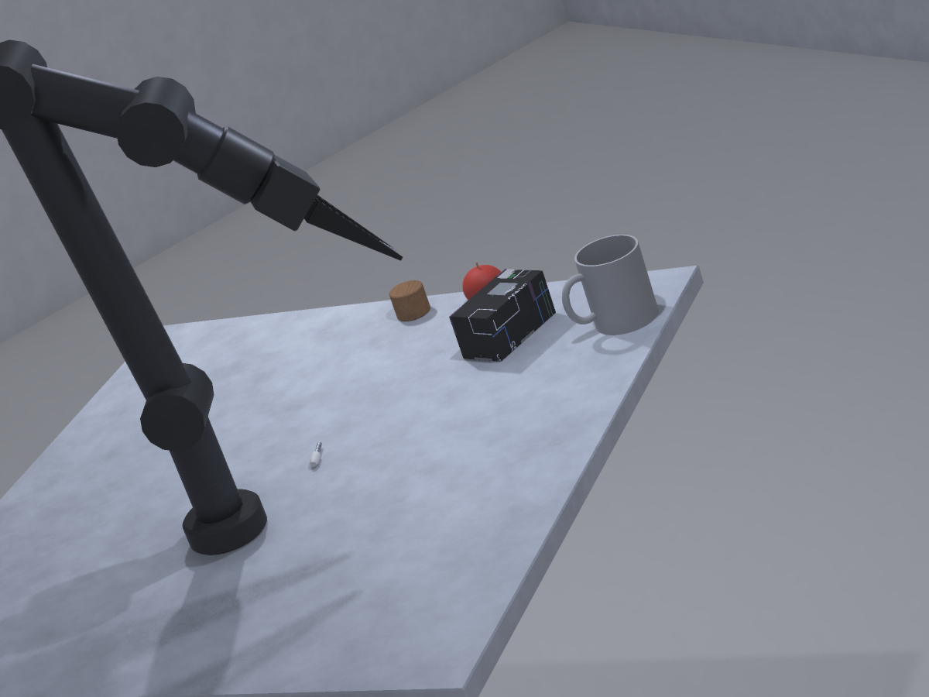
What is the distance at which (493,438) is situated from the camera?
2877 millimetres

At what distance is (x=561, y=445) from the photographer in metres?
2.81

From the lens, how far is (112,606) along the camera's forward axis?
2795 mm

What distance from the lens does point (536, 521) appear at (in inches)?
104.94

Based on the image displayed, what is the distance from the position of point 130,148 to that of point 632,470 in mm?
2100

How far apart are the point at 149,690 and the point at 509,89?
4.25 m

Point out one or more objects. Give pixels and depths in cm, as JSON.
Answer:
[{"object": "cylinder", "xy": [409, 300], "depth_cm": 325.1}, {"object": "box", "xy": [502, 314], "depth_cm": 305.8}]

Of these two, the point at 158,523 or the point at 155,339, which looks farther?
the point at 158,523

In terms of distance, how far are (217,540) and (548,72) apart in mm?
4045

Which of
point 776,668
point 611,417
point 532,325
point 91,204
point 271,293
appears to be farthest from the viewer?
point 271,293

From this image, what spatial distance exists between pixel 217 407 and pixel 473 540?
25.90 inches

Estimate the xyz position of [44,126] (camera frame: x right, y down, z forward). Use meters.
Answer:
(-0.475, -0.251, 2.614)

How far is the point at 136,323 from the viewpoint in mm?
2713

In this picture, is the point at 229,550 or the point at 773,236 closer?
the point at 229,550

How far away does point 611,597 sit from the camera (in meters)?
4.12

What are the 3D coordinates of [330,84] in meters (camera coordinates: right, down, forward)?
(-0.382, -0.751, 6.574)

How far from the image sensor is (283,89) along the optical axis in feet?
21.28

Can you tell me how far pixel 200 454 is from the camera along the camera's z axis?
109.78 inches
